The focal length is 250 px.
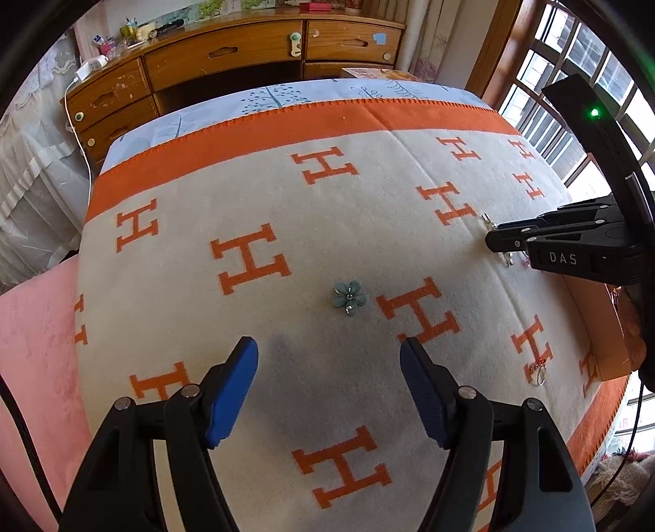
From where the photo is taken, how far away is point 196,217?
174 mm

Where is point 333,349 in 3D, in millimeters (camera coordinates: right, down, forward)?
(4, 43, 144)

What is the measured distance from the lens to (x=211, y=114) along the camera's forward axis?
0.786ft

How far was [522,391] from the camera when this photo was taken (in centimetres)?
13.6

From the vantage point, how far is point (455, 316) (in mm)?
158

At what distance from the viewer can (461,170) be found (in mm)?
223

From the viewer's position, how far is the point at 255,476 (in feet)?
0.355

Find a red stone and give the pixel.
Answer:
(538, 370)

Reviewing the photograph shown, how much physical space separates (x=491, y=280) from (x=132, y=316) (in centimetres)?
27.4

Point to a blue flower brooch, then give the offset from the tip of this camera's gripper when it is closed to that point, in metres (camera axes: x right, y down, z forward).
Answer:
(348, 297), offset (0.014, -0.022, 0.026)

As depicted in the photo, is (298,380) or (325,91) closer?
(298,380)

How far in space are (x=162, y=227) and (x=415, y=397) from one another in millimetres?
206

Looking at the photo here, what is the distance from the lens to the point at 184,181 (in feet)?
0.621

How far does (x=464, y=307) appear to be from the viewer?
161 millimetres

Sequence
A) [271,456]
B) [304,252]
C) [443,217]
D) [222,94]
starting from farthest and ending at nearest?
[222,94] → [443,217] → [304,252] → [271,456]

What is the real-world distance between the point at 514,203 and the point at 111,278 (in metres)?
0.399

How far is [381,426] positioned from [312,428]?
0.040 meters

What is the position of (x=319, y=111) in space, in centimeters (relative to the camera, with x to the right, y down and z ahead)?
(-0.7, -19.1, 24.4)
